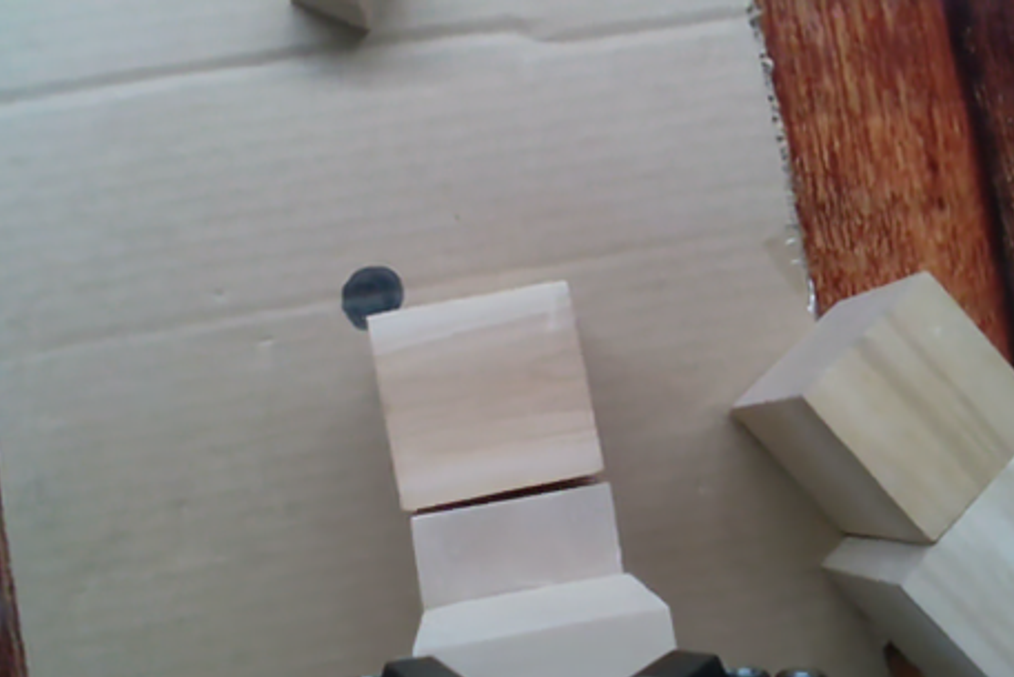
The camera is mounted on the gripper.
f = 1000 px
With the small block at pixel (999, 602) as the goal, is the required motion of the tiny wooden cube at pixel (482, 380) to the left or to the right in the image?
Right
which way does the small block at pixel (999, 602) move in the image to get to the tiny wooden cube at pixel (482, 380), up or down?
Up
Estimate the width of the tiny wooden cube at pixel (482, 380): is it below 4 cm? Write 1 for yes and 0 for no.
0
